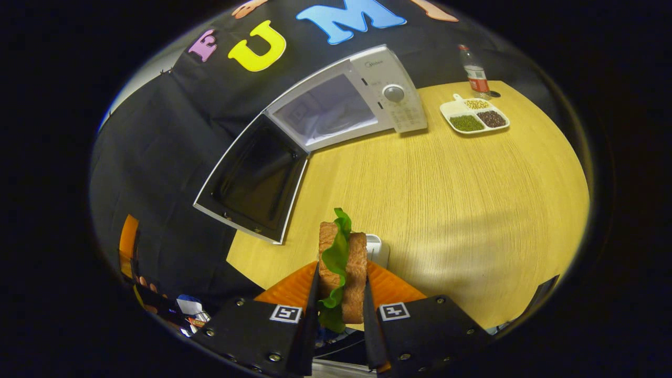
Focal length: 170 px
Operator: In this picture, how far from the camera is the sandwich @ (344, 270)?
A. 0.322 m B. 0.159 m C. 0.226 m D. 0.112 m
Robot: D. 0.112 m
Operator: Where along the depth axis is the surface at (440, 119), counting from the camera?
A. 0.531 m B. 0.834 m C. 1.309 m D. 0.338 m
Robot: D. 0.338 m
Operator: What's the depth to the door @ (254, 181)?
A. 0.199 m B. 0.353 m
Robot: B. 0.353 m
